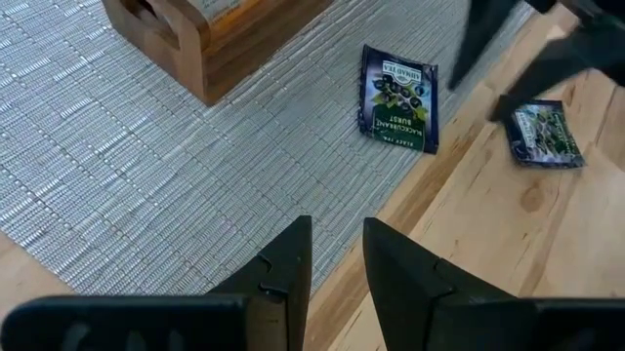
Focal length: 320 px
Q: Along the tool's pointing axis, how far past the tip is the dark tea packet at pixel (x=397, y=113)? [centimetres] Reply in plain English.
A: The approach-axis offset between the TCP and the dark tea packet at pixel (x=397, y=113) is 13.6 centimetres.
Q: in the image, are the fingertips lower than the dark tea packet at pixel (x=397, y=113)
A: Yes.
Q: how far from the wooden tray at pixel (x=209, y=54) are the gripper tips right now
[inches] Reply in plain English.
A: Measured at the fingertips, my distance to the wooden tray at pixel (x=209, y=54) is 4.4 inches.
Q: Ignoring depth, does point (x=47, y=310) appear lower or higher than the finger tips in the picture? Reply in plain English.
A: In the picture, point (x=47, y=310) appears lower than the finger tips.
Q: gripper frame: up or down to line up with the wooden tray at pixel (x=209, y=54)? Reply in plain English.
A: To aim directly at the wooden tray at pixel (x=209, y=54), the end effector must shift, in its own frame, up.
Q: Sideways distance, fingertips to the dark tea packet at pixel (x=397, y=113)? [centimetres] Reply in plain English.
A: Relative to the jaws, the side-to-side position of the dark tea packet at pixel (x=397, y=113) is 5.0 centimetres to the right.
